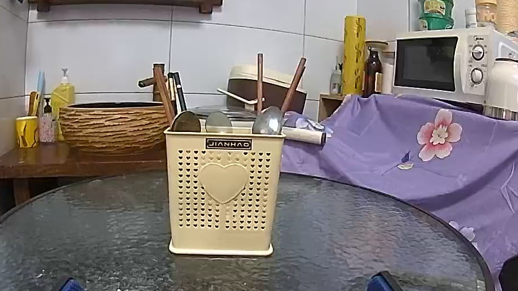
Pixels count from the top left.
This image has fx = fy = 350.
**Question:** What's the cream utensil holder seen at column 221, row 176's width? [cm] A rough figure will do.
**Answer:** 13 centimetres.

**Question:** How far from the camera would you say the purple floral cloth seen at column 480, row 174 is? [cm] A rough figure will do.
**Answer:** 71 centimetres.

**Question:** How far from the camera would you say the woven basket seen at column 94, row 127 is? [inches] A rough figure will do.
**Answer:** 37 inches.

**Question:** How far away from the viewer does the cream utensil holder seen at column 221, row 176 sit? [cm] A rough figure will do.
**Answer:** 42 centimetres.

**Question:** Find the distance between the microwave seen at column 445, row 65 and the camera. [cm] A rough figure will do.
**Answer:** 96 centimetres.

